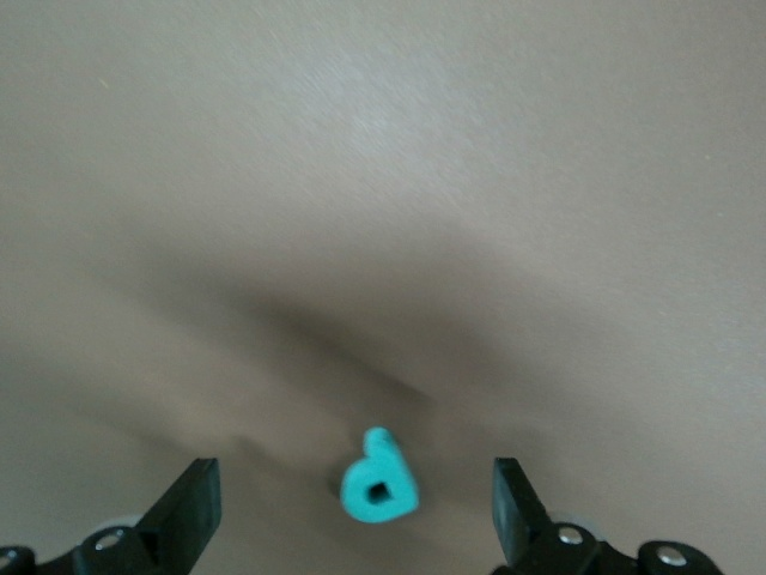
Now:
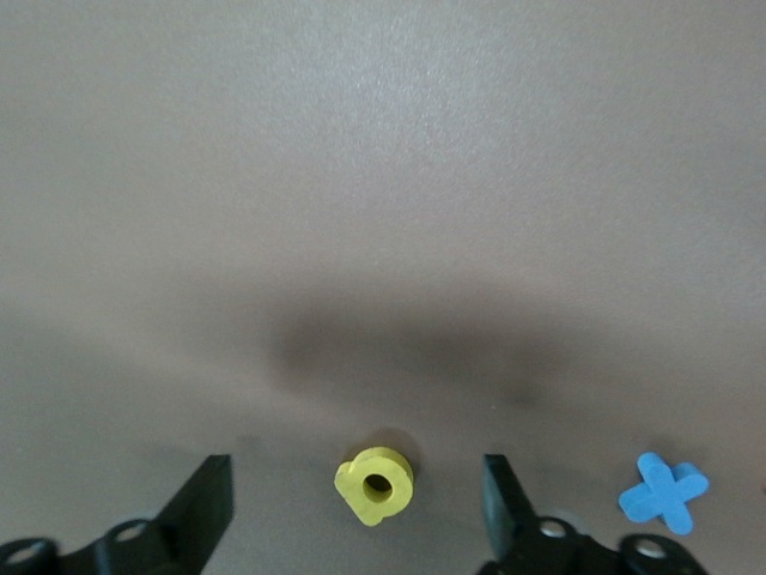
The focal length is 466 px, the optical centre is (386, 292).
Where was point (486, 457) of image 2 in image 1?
on the gripper
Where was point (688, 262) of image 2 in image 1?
out of view
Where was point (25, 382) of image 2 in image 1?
out of view
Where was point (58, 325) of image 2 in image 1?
out of view
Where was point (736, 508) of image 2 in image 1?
out of view
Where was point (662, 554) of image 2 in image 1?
on the gripper
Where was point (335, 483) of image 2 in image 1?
out of view
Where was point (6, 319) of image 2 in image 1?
out of view
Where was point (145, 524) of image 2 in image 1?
on the gripper
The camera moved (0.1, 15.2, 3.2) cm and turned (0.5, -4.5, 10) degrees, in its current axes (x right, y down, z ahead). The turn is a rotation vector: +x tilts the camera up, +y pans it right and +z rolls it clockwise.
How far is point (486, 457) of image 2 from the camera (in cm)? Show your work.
Match in image 1: it moves with the camera, so can't triangulate
Depth: about 14.7 cm
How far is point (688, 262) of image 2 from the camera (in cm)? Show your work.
Match in image 1: out of view, so can't triangulate
Depth: about 15.3 cm
